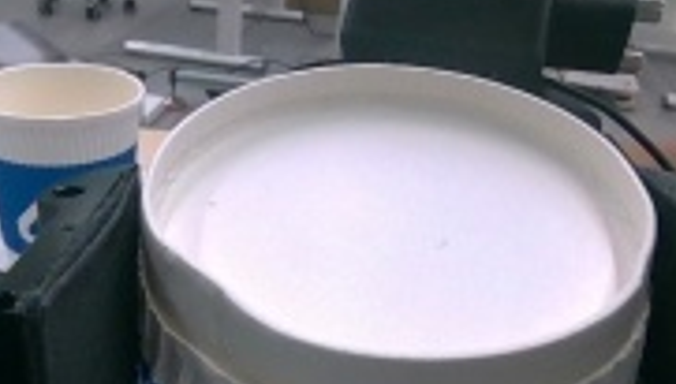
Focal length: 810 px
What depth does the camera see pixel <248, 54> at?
approximately 2959 millimetres

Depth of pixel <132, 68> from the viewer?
approximately 2652 millimetres

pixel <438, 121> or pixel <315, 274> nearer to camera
pixel <315, 274>

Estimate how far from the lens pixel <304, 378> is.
approximately 75 millimetres

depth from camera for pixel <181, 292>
approximately 84 millimetres

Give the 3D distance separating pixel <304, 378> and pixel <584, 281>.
approximately 33 millimetres

